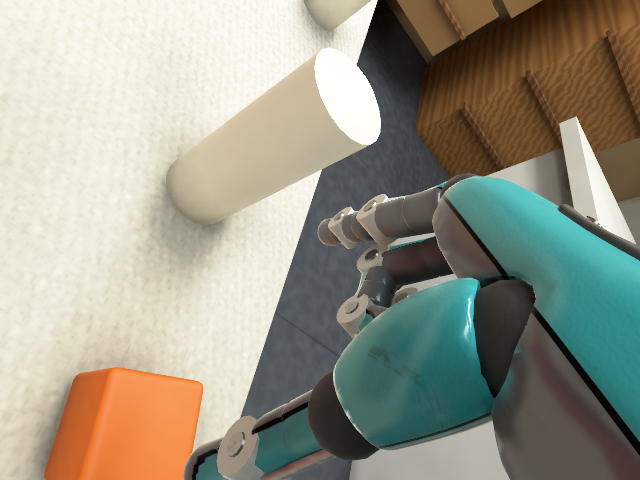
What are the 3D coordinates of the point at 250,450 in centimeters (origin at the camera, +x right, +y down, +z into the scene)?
(-1.2, 3.8, 7.5)

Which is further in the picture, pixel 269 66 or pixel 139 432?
pixel 269 66

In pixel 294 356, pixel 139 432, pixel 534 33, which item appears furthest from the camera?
pixel 534 33

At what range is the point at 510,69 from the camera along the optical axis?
224.4 centimetres

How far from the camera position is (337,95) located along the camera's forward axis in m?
0.202

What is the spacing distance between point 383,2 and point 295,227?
2.820m

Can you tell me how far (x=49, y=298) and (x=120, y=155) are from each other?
10.0cm

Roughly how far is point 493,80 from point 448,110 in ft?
0.895

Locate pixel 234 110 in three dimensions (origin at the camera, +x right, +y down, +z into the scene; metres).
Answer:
(-0.073, -0.111, 0.359)

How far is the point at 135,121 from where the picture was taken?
0.286 metres

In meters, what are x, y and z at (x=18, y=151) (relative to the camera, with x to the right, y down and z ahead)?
(-0.164, -0.048, 0.228)

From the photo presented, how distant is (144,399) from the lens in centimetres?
19.4

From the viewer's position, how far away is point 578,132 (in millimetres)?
1510

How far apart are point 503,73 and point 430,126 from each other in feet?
1.512

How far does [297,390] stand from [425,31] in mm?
1773

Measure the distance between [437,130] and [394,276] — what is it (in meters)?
2.561

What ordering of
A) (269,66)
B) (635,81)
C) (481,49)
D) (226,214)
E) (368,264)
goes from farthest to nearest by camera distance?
(481,49) > (635,81) > (269,66) > (226,214) > (368,264)

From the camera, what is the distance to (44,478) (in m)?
0.199

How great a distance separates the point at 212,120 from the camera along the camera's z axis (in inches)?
13.28

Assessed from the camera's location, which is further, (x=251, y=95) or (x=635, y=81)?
(x=635, y=81)

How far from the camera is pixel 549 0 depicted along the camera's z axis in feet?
7.820

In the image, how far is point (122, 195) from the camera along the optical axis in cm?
26.5

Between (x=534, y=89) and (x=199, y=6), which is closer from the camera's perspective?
(x=199, y=6)
